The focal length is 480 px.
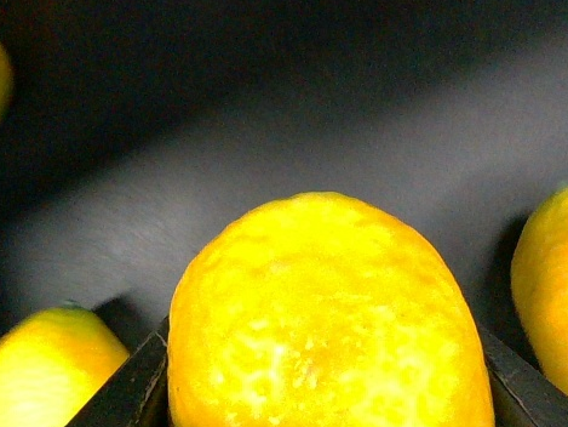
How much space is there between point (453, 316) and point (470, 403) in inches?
0.48

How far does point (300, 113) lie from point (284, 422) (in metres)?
0.143

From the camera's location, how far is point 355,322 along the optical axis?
0.217 feet

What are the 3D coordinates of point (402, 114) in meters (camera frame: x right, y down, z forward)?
(0.045, -0.037, 0.183)

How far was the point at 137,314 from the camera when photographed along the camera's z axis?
0.611ft

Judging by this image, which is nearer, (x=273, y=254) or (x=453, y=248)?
(x=273, y=254)

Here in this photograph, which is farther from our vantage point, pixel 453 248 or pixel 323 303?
pixel 453 248

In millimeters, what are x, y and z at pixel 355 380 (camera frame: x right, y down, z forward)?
(9, 22, 63)

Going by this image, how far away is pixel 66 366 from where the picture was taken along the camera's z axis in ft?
0.470

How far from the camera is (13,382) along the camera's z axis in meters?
0.140

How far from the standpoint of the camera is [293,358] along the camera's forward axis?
0.064 metres

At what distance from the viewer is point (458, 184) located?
0.178m

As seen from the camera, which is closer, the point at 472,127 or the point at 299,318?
the point at 299,318

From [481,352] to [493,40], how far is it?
0.140 metres

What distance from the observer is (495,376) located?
0.077 meters

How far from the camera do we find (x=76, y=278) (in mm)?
191

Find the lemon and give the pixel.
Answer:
[323,331]

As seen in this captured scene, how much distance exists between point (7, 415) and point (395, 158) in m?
0.152
